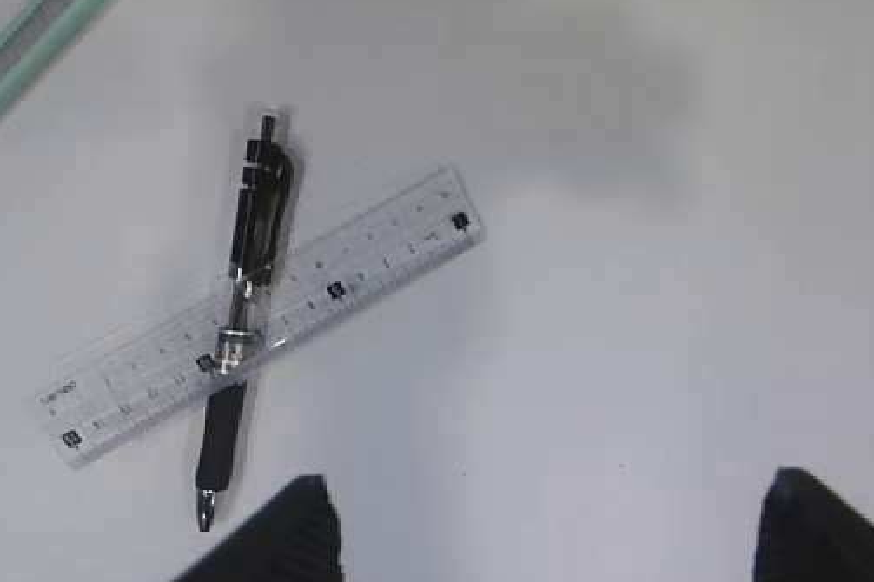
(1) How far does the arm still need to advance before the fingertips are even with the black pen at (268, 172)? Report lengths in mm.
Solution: Along the gripper's pointing direction, the black pen at (268, 172) lies ahead of the fingertips by 190 millimetres.
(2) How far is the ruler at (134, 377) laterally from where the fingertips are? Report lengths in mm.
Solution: To line the gripper up with the ruler at (134, 377), it needs to move 136 millimetres to the left.
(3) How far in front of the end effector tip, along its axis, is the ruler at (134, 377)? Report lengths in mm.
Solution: Ignoring sideways offset, the ruler at (134, 377) is ahead of the fingertips along the gripper's axis by 161 millimetres.
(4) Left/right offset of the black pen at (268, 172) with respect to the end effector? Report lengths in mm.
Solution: Centering the tool tip on the black pen at (268, 172) calls for a sideways translation of 91 millimetres to the left.
